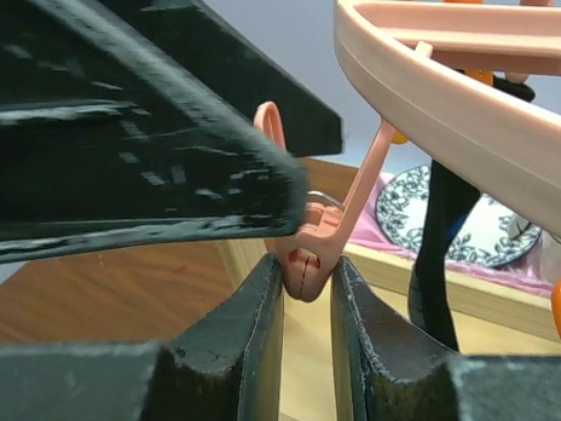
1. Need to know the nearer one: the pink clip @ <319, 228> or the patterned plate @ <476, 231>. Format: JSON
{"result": "pink clip"}
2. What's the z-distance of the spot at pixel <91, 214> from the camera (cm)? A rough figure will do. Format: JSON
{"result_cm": 9}
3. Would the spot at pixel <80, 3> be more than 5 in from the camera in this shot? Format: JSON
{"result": false}
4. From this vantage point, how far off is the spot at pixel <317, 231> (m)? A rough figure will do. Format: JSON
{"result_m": 0.13}
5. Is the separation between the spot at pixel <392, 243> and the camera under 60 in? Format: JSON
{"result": true}
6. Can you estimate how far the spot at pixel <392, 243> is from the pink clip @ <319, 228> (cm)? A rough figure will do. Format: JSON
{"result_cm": 50}
